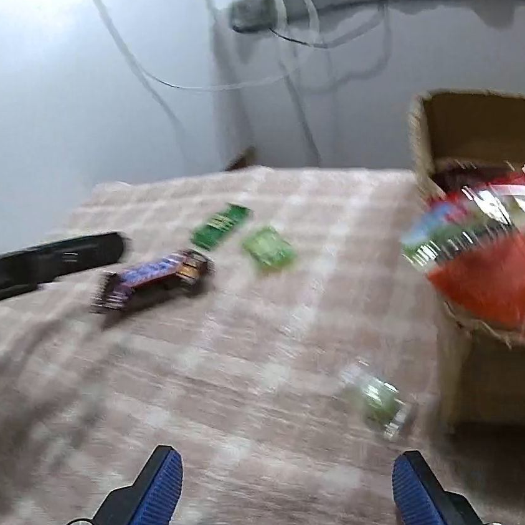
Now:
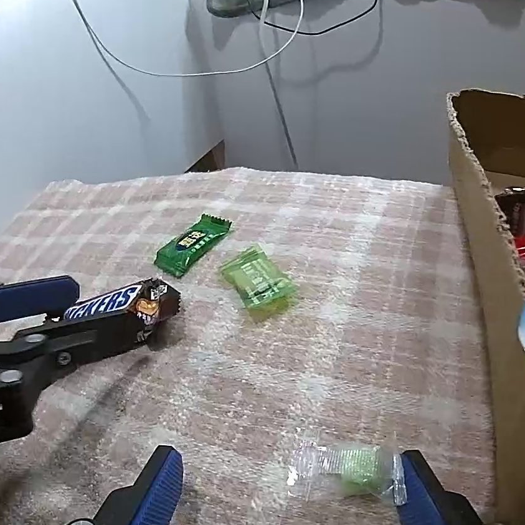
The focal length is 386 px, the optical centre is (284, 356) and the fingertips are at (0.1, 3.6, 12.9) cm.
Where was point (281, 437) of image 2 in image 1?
[278, 347]
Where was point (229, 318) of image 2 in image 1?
[246, 274]
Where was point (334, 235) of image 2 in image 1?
[330, 215]
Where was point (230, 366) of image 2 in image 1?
[245, 305]
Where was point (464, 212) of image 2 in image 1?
[423, 191]
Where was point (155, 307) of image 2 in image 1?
[191, 271]
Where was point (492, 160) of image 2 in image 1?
[466, 148]
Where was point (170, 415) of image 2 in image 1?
[200, 337]
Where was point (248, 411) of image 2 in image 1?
[256, 333]
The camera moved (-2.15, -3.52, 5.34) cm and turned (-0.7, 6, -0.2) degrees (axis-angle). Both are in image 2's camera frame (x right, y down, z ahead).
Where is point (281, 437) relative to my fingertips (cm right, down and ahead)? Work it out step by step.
Same point in image 1: (278, 347)
Lens distortion: small
With the camera's turn undone = (278, 347) rotated by (0.7, -6, 0.2) degrees = (237, 342)
Disparity in y = 342 - 437 = -95 px
Pixels from centre = 342 - 356 = -14 px
Depth = (focal length * move down - pixels from centre * move ahead) / disparity = (386 * (-3.52) - (-14) * 5.34) / (-95) = (-1358.72 - (-74.76)) / (-95) = -1283.96 / (-95) = 13.5 cm
Right of the camera = (x - centre x) * depth / focal length = (281 - 284) * 13.5 / 386 = -0.1 cm
Down from the camera = (y - centre y) * depth / focal length = (437 - 356) * 13.5 / 386 = 2.8 cm
From the fingertips = (right, down, depth) - fingertips = (-0.1, 2.8, 13.5) - (0.1, 3.6, 12.9) = (-0.2, -0.8, 0.6) cm
Would closing now pinch that exact spot? maybe
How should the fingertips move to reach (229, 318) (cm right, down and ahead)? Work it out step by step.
Same point in image 1: (246, 274)
Lens distortion: small
With the camera's turn undone = (246, 274) rotated by (0.7, -6, 0.2) degrees = (205, 267)
Disparity in y = 267 - 318 = -51 px
Pixels from centre = 267 - 356 = -89 px
Depth = (focal length * move down - pixels from centre * move ahead) / disparity = (386 * (-3.52) - (-89) * 5.34) / (-51) = (-1358.72 - (-475.26)) / (-51) = -883.46 / (-51) = 17.3 cm
Right of the camera = (x - centre x) * depth / focal length = (229 - 284) * 17.3 / 386 = -2.5 cm
Down from the camera = (y - centre y) * depth / focal length = (318 - 356) * 17.3 / 386 = -1.7 cm
From the fingertips = (right, down, depth) - fingertips = (-2.5, -1.7, 17.3) - (0.1, 3.6, 12.9) = (-2.6, -5.3, 4.4) cm
Would closing now pinch that exact spot? no
